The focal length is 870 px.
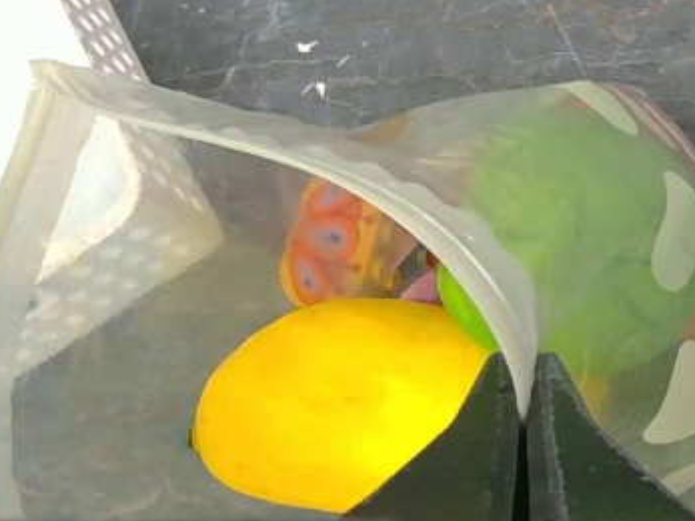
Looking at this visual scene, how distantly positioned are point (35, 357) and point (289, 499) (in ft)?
0.249

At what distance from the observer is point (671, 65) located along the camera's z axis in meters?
0.366

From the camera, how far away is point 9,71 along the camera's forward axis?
19.77 inches

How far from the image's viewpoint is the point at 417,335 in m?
0.243

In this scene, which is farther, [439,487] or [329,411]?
[329,411]

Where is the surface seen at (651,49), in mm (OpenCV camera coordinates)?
(136, -96, 371)

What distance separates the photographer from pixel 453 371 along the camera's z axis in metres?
0.233

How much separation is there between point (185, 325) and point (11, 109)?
285 millimetres

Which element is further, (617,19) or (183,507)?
(617,19)

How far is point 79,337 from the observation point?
0.241 metres

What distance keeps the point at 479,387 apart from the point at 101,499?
156mm

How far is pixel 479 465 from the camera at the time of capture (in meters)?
0.093

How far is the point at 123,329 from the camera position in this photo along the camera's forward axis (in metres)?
0.249

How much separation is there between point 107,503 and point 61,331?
49 mm

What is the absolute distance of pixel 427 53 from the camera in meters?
0.414

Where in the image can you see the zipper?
(293, 149)

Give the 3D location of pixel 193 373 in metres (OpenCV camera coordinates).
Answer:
(-0.043, 0.033, 0.270)
